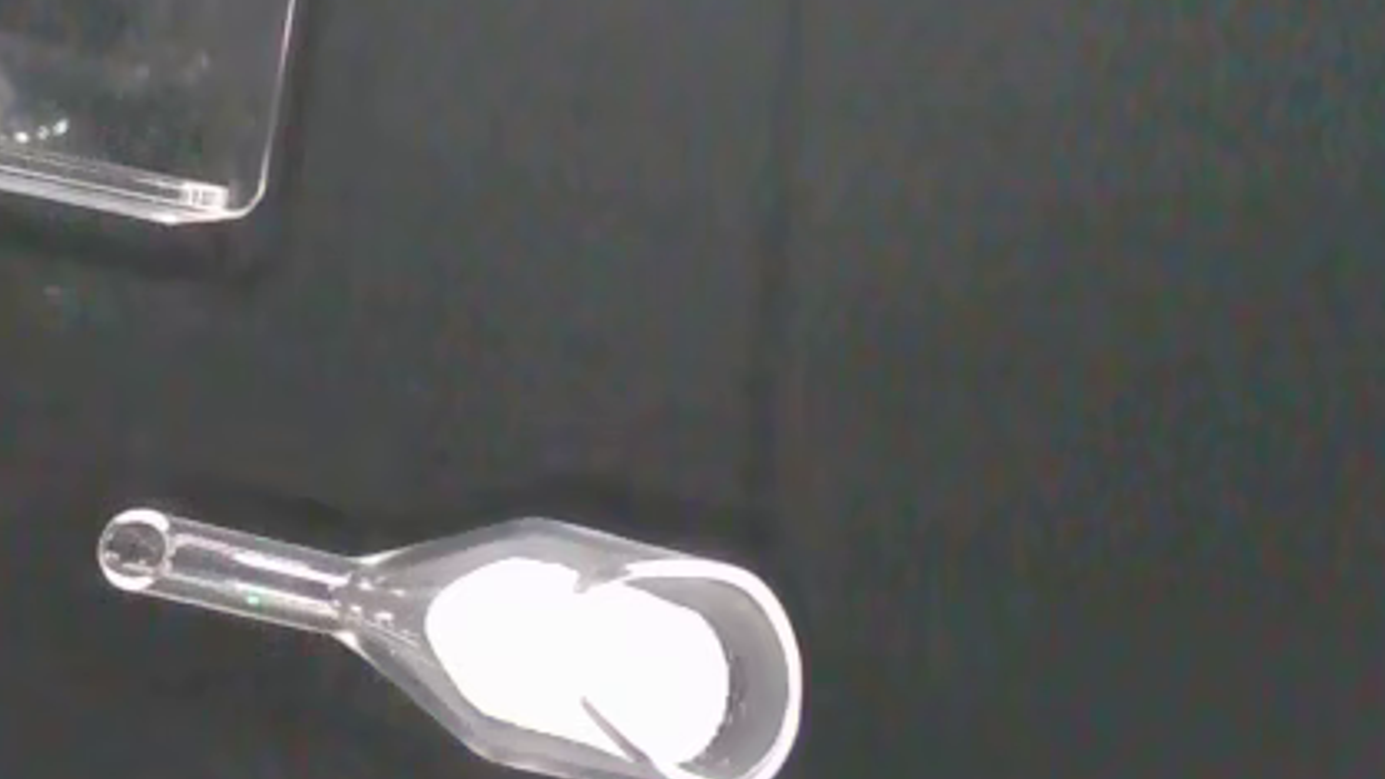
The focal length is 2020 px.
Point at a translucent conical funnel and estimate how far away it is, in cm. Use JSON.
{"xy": [594, 658], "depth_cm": 30.4}
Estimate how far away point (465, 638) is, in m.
0.300
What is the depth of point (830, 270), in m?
0.343
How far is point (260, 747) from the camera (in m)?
0.295
